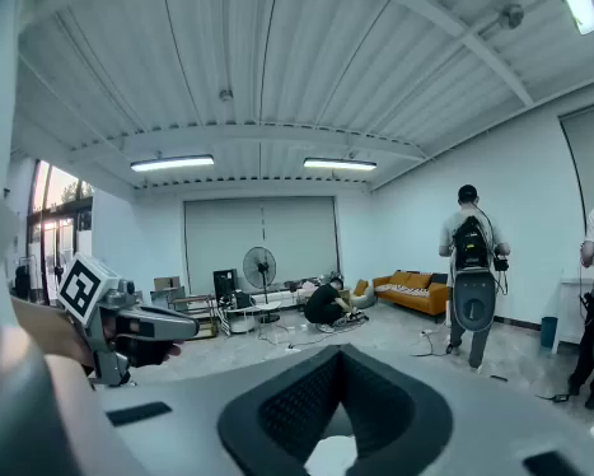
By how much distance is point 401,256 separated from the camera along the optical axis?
12.398 feet

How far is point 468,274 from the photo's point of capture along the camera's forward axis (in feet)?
3.555

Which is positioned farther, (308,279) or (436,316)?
(308,279)

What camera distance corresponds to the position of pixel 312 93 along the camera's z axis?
181.6 cm

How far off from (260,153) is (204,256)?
2568 millimetres

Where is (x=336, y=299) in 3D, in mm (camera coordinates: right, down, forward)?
(600, 972, 2859)

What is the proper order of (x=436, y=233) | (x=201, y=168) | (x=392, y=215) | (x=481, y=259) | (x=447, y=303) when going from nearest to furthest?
1. (x=481, y=259)
2. (x=447, y=303)
3. (x=436, y=233)
4. (x=201, y=168)
5. (x=392, y=215)

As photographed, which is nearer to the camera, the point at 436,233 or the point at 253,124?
the point at 253,124

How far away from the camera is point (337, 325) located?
284.6 centimetres

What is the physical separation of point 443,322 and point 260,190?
4.387m

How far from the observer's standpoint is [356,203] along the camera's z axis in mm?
4695

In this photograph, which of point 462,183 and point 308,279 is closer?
point 462,183

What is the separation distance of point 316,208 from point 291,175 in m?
1.049

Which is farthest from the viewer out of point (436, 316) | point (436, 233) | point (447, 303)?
point (436, 233)

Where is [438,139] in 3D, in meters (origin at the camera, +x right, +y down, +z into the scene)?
(2.236, -1.697, 2.435)

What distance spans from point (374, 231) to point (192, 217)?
4.404 metres

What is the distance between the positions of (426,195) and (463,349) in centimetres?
268.6

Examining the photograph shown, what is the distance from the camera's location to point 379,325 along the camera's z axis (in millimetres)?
2634

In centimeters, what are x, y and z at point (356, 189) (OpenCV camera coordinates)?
(151.6, -129.5, 473.1)

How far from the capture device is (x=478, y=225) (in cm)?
104.6

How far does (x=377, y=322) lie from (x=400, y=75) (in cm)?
333.2

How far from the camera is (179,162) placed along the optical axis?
2421 millimetres

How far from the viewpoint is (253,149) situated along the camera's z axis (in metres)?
3.007
